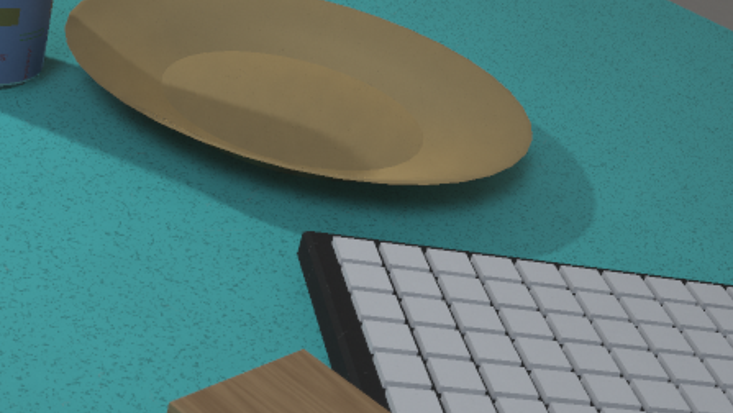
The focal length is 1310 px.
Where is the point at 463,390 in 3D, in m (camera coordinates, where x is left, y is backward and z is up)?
(-0.032, -0.427, -0.060)

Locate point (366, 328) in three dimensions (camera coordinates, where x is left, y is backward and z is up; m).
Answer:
(0.000, -0.444, -0.042)

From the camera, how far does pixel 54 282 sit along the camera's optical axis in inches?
17.72

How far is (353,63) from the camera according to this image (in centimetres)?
69.8

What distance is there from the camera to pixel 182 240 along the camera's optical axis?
0.499 metres

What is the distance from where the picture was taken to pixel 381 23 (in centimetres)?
72.0

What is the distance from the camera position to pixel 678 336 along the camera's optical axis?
49.7cm

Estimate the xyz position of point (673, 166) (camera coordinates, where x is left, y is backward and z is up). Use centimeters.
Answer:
(-16.3, -70.4, 2.1)

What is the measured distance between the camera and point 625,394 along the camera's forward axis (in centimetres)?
45.0

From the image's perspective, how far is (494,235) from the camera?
1.883 ft

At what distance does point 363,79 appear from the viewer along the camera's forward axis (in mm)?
689

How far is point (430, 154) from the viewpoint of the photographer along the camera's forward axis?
24.34 inches
